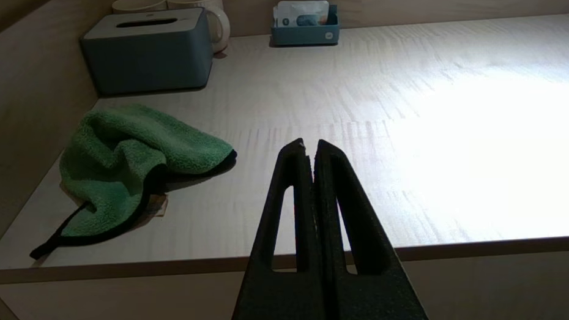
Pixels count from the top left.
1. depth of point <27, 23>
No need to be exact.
42 cm
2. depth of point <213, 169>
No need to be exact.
43 cm
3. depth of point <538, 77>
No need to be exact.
56 cm
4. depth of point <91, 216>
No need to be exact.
37 cm
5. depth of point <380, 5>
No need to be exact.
73 cm
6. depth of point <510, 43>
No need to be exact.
66 cm
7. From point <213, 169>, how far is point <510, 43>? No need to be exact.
54 cm
